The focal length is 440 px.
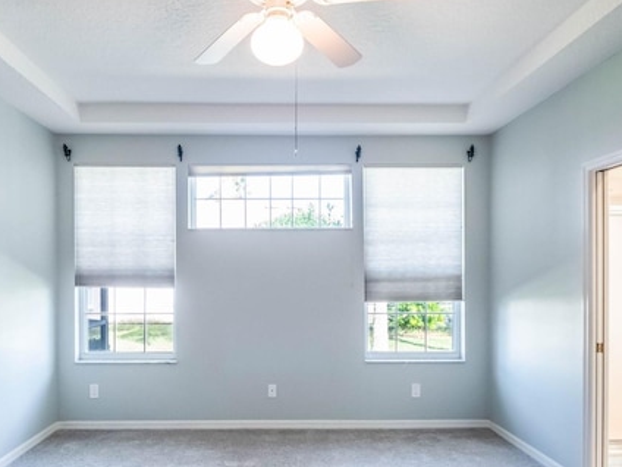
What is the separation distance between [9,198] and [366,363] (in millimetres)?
3118

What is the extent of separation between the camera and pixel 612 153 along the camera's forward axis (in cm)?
271

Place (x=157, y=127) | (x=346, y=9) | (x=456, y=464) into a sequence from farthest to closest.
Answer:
(x=157, y=127) → (x=456, y=464) → (x=346, y=9)

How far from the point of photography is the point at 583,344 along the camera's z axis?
286 cm

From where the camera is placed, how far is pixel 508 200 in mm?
3815

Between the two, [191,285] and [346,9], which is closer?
[346,9]

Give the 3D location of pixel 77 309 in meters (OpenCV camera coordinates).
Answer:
(-2.09, 0.68, 3.79)

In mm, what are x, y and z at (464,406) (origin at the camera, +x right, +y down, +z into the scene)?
(1358, 1547, 3913)

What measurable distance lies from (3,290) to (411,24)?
10.3 ft

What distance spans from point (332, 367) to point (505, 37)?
272 cm

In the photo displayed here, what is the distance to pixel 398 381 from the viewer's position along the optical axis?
3.89 m

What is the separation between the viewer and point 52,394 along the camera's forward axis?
11.8 feet

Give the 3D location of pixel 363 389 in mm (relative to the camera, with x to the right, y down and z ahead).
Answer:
(455, 1395, 3856)

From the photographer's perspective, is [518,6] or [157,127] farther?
[157,127]

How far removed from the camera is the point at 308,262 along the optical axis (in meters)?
3.94

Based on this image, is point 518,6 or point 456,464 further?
point 456,464

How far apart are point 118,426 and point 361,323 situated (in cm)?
232

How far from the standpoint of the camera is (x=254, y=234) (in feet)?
12.9

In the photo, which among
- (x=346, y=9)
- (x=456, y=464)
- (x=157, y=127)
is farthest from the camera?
(x=157, y=127)

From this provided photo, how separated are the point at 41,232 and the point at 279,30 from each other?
2864 mm

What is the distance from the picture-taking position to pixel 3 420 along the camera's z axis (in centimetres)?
292

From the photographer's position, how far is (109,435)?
11.5ft

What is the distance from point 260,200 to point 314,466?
7.39ft
